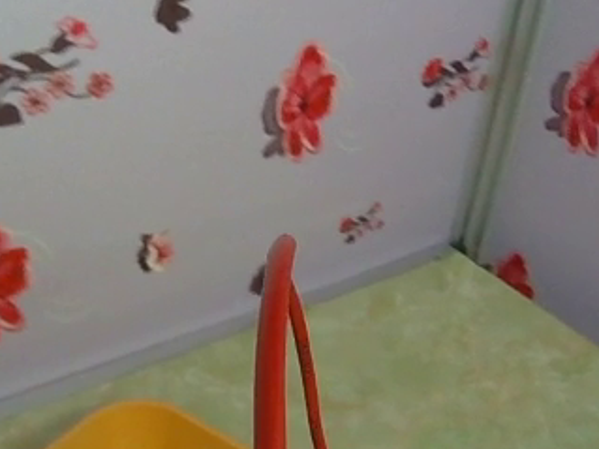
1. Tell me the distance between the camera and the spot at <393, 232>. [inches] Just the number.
35.3
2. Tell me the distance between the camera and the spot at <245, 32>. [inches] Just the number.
25.3
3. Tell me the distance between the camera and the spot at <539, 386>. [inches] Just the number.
28.7
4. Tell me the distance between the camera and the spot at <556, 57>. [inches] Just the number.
32.5
